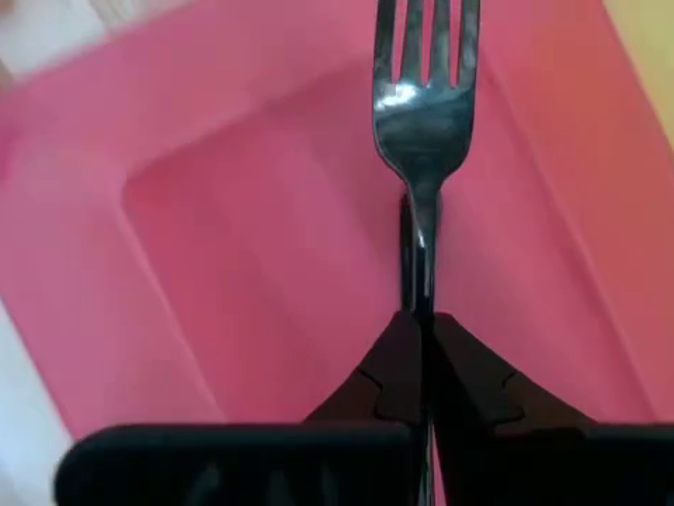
Operator: How far is pixel (139, 392) from me, looking through this camera (mm)?
Robot: about 196 mm
Operator: Measure pixel (45, 259) to pixel (662, 395), straight line. In mm, please.
Robot: about 260 mm
Operator: Find the depth of pixel (339, 130). In mm, please.
Robot: about 188 mm
Operator: Could you check if pixel (330, 283) is closer to the camera than 100 mm?
Robot: no
